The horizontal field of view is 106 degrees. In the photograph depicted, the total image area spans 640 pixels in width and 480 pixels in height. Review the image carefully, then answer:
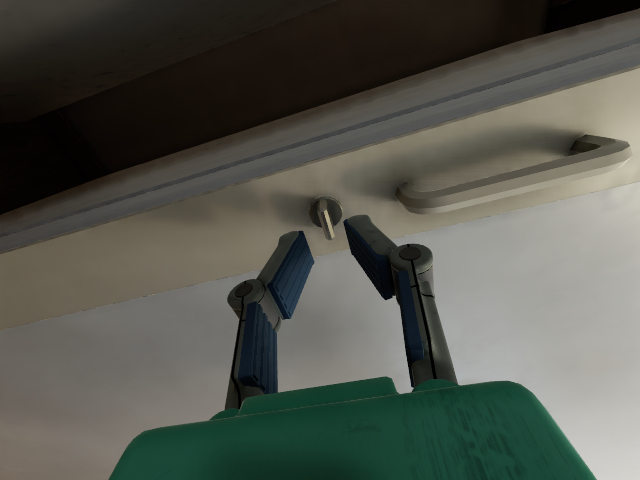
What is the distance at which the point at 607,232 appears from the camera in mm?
178

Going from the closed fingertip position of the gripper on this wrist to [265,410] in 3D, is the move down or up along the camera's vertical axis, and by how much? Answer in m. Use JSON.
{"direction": "down", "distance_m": 0.027}

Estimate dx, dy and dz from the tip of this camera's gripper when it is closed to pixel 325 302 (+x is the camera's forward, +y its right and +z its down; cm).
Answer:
(8.9, 0.0, 5.0)

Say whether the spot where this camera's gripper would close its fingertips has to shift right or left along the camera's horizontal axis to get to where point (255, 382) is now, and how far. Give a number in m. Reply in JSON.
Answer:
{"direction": "left", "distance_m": 0.023}

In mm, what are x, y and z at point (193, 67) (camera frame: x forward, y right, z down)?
(760, -398, -543)

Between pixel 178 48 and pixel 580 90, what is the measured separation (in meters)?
0.722

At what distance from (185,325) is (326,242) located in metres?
0.165

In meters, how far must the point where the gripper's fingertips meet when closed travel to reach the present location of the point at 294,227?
0.055

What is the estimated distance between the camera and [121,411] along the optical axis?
321 mm

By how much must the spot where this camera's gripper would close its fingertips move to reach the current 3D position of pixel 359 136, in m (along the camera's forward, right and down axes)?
(0.028, 0.021, -0.072)

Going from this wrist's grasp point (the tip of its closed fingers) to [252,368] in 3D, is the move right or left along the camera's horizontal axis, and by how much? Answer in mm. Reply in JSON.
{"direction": "left", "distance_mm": 24}

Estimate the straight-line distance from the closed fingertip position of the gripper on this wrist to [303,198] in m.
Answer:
0.052

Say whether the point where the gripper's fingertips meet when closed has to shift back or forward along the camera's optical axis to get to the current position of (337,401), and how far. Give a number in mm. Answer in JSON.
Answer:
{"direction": "back", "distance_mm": 82}

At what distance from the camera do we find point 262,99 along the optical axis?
31.66 inches

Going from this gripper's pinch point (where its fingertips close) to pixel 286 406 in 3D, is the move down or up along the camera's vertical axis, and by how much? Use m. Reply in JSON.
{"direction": "down", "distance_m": 0.026}

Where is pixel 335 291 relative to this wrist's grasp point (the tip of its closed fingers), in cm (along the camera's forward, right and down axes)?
(8.2, 0.9, 3.9)

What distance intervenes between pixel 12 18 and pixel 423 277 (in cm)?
53.1

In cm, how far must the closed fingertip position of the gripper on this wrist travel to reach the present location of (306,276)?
1.8

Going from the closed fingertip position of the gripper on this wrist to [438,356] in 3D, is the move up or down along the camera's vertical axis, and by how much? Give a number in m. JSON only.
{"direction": "down", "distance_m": 0.024}

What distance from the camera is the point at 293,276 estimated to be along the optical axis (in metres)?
0.114
